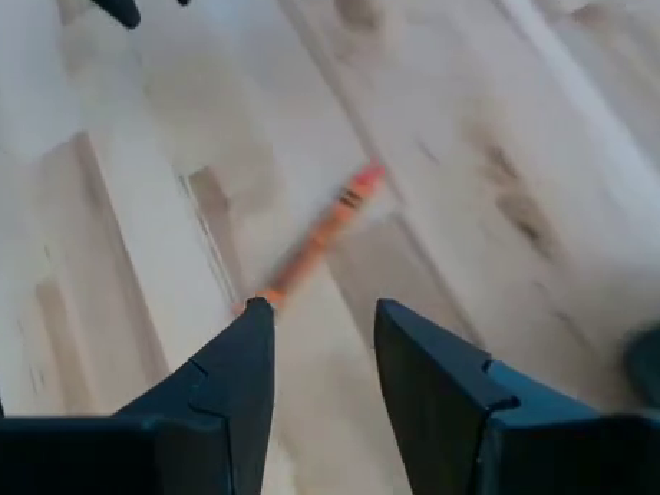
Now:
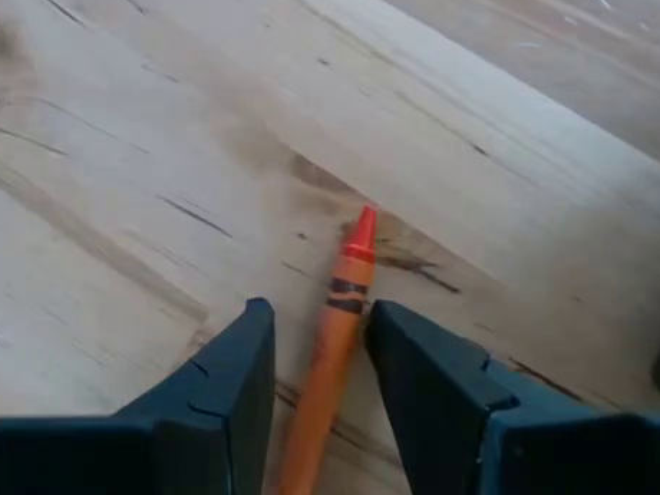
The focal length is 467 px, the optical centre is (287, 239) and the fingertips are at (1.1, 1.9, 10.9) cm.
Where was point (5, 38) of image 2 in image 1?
[374, 18]
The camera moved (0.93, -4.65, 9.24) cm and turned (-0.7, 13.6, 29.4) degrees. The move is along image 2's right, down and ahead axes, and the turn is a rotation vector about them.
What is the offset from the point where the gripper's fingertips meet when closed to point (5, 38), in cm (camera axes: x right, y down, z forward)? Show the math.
Match in image 1: (374, 18)
Lens distortion: small
Corrected for the turn = (374, 18) rotated by (0.7, -13.6, -29.4) degrees = (144, 22)
Disparity in x = 144 - 5 = 139 px
Pixels from centre = 144 - 287 = -143 px
Depth = (focal length * move right - pixels from centre * move ahead) / disparity = (467 * 0.93 - (-143) * 9.24) / 139 = (434.31 - (-1321.32)) / 139 = 1755.63 / 139 = 12.6 cm
Right of the camera = (x - centre x) * depth / focal length = (5 - 287) * 12.6 / 467 = -7.6 cm
Down from the camera = (y - centre y) * depth / focal length = (38 - 239) * 12.6 / 467 = -5.4 cm
From the fingertips = (right, down, depth) - fingertips = (-7.6, -5.4, 12.6) - (1.1, 1.9, 10.9) = (-8.7, -7.3, 1.7) cm
Is that point where the fingertips would close? no
